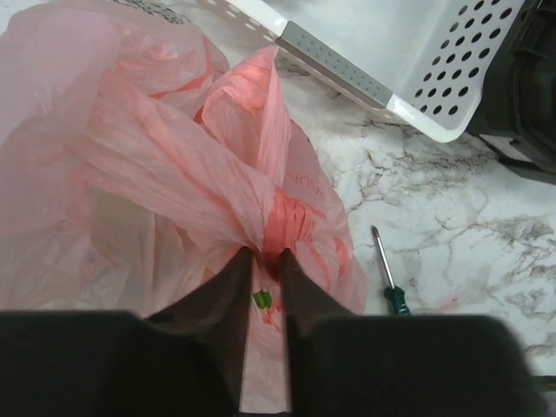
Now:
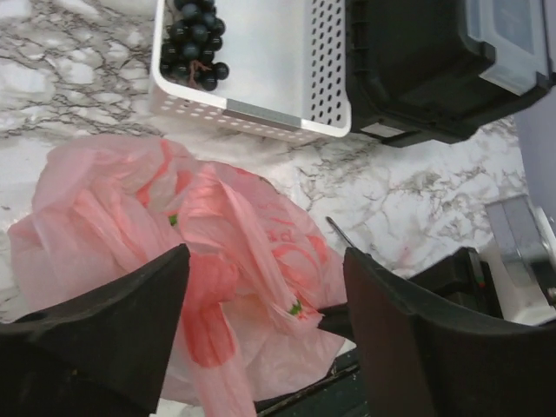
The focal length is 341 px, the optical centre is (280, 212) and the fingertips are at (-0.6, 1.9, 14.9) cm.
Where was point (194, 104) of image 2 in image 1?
[243, 15]
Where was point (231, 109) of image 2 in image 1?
[289, 40]
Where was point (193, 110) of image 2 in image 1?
[247, 20]
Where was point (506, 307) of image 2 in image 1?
out of view
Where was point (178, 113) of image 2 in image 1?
[229, 16]
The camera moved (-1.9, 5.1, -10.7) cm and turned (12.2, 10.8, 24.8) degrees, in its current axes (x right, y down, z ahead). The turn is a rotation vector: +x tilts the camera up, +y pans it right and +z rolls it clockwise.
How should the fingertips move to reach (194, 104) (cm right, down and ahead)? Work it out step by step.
Match in image 1: (243, 15)
Lens distortion: small
Corrected for the turn = (243, 15) rotated by (-12.2, -10.8, -24.8) degrees = (120, 137)
Shift in x = 120 - 194 = -74 px
Pixels from centre = 120 - 280 = -160 px
Depth = (focal length * move right - pixels from centre * move ahead) / shift = (341 * (-1.9) - (-160) * (-10.7)) / (-74) = (-647.9 - 1712) / (-74) = -2359.9 / (-74) = 31.9 cm
Right of the camera = (x - centre x) * depth / focal length = (194 - 280) * 31.9 / 341 = -8.0 cm
Down from the camera = (y - centre y) * depth / focal length = (104 - 212) * 31.9 / 341 = -10.1 cm
Offset = (right, down, depth) - fingertips = (-8.0, -10.1, 31.9) - (-0.6, 1.9, 14.9) = (-7.4, -12.0, 17.0) cm
Would closing now pinch that exact spot? no
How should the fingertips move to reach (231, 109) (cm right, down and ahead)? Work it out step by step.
Match in image 1: (289, 40)
Lens distortion: small
Corrected for the turn = (289, 40) rotated by (-12.2, -10.8, -24.8) degrees = (173, 142)
Shift in x = 173 - 231 = -58 px
Pixels from centre = 173 - 280 = -107 px
Depth = (focal length * move right - pixels from centre * move ahead) / shift = (341 * (-1.9) - (-107) * (-10.7)) / (-58) = (-647.9 - 1144.9) / (-58) = -1792.8 / (-58) = 30.9 cm
Right of the camera = (x - centre x) * depth / focal length = (231 - 280) * 30.9 / 341 = -4.4 cm
Down from the camera = (y - centre y) * depth / focal length = (109 - 212) * 30.9 / 341 = -9.3 cm
Offset = (right, down, depth) - fingertips = (-4.4, -9.3, 30.9) - (-0.6, 1.9, 14.9) = (-3.8, -11.2, 16.0) cm
Would closing now pinch that exact spot? no
